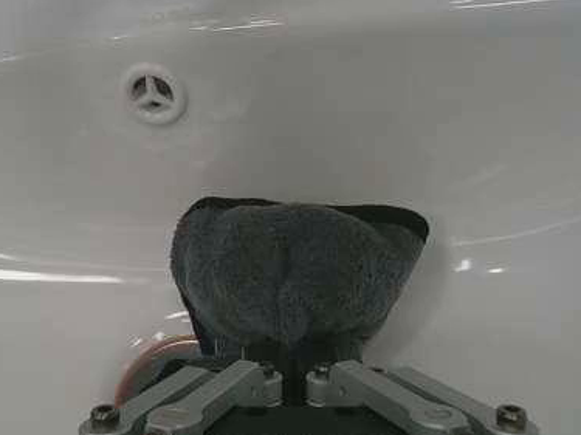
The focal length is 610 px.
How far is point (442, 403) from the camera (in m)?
0.131
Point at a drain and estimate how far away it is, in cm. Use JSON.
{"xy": [155, 95], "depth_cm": 25.1}
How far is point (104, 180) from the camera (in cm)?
28.3
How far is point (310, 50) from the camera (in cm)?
22.9
